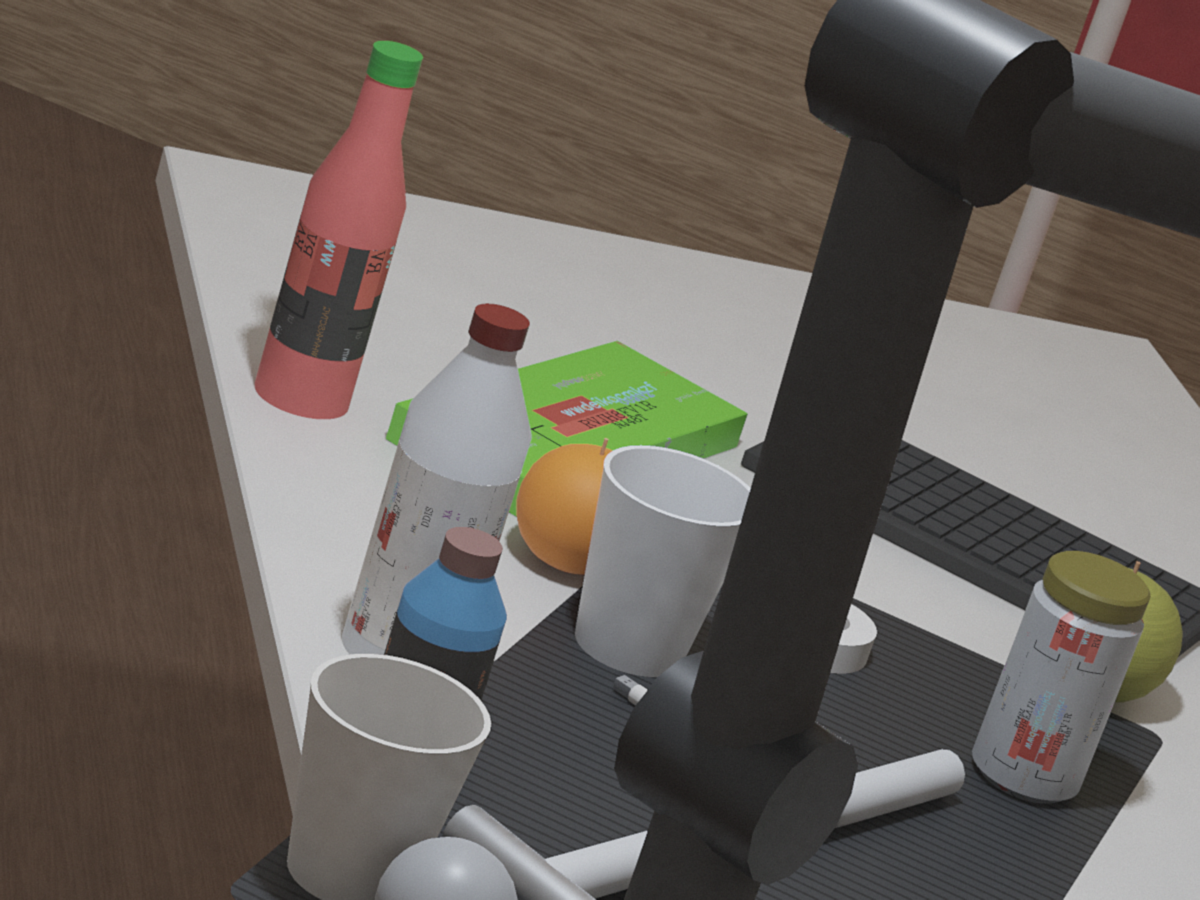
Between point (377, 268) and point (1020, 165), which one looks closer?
point (1020, 165)

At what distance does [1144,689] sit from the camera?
2.122 m

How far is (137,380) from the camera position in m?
3.958

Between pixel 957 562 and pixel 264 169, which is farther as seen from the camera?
pixel 264 169

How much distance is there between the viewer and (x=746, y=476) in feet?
7.545

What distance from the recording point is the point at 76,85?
4.625 metres

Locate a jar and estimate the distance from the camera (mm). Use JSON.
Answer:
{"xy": [1061, 677], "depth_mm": 1968}

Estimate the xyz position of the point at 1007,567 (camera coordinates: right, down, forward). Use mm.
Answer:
(254, 73, 2245)

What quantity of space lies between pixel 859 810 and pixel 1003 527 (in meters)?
0.440

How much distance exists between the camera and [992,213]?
4.262m

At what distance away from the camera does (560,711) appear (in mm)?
1942

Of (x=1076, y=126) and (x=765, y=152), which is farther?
(x=765, y=152)

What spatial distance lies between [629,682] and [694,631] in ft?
0.183

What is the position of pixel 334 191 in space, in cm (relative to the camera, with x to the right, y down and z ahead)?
(-15.7, -15.3, 213.4)

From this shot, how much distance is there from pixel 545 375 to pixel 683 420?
9.2 centimetres

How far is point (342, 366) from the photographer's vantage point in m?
2.180

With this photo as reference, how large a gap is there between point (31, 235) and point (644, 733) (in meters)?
2.835

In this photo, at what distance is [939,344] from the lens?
8.583ft
